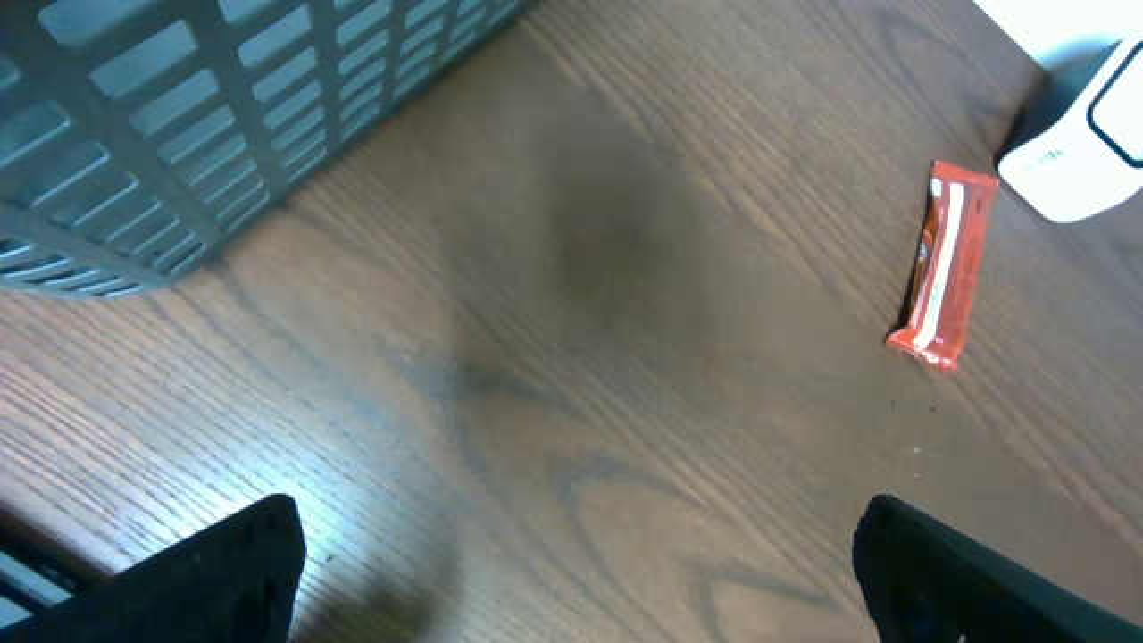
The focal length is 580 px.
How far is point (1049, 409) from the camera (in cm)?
47.2
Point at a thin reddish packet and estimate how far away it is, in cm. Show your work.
Location: (931, 338)
Endpoints: (917, 259), (976, 275)
Size in the image = √((976 - 917)² + (275 - 259)²) = 61 px
True size ≈ 5.0 cm
Depth = focal length · true size / size in the image = 580 · 5.0 / 61 = 47.5 cm
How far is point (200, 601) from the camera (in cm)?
7.1
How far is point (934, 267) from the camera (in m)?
0.446
